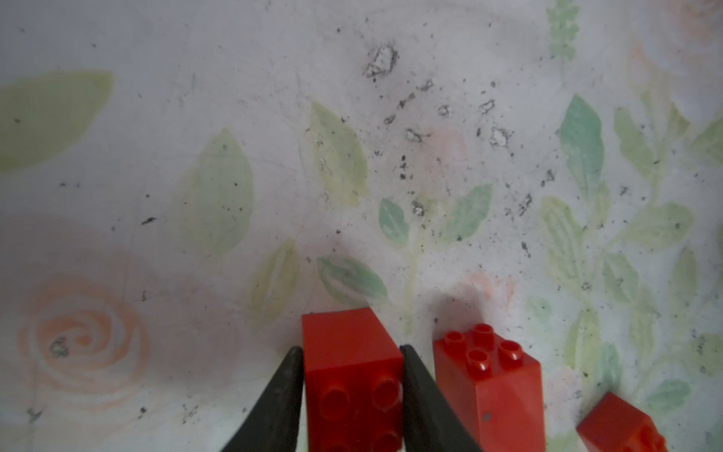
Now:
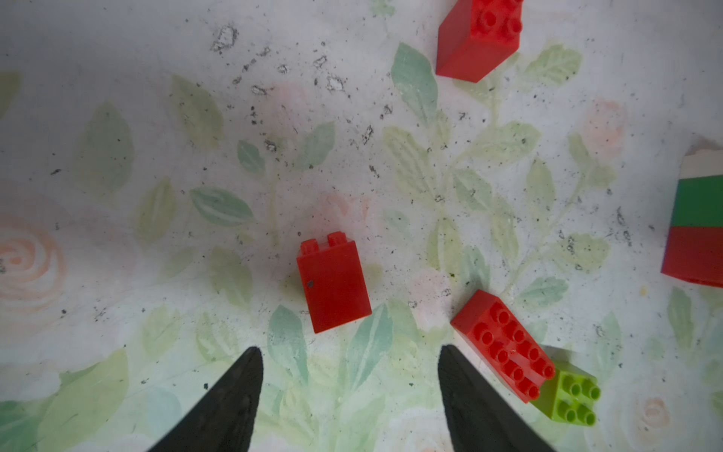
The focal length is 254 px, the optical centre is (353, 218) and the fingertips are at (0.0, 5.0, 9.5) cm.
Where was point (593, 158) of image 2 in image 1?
out of view
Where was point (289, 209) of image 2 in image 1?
[428, 289]
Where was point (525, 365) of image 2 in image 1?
out of view
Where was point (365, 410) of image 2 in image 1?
out of view
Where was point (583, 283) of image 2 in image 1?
[704, 387]
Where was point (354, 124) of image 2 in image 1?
[513, 189]
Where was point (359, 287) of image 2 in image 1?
[538, 422]
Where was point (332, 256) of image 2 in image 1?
[514, 382]
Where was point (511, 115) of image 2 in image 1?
[670, 195]
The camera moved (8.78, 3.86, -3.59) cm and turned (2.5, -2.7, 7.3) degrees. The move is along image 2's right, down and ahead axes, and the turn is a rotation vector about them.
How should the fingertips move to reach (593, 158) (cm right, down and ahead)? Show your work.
Same point in image 1: out of view, so can't triangulate
Depth ≈ 19.9 cm
Right of the camera ≈ 18.9 cm
Down from the camera ≈ -4.4 cm
From the fingertips = (right, down, depth) - fingertips = (18.9, -4.4, 19.9) - (0.0, 5.0, 9.5) = (18.9, -9.4, 10.4) cm
Would the fingertips close on that exact spot? no
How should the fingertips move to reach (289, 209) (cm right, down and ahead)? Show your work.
Same point in image 1: (428, 289)
Lens distortion: small
Without the rotation = (428, 289) rotated by (-2.5, 2.7, -7.3) degrees = (452, 291)
Disparity in x = 452 - 289 = 163 px
Pixels from centre = 452 - 353 = 99 px
Depth = (focal length * move right - pixels from centre * move ahead) / disparity = (254 * 8.78 - 99 * (-3.59)) / 163 = (2230.12 - (-355.41)) / 163 = 2585.53 / 163 = 15.9 cm
Right of the camera = (x - centre x) * depth / focal length = (289 - 353) * 15.9 / 254 = -4.0 cm
Down from the camera = (y - centre y) * depth / focal length = (209 - 218) * 15.9 / 254 = -0.6 cm
From the fingertips = (right, down, depth) - fingertips = (-4.0, -0.6, 15.9) - (0.0, 5.0, 9.5) = (-4.0, -5.6, 6.4) cm
Would the fingertips close on that exact spot? no
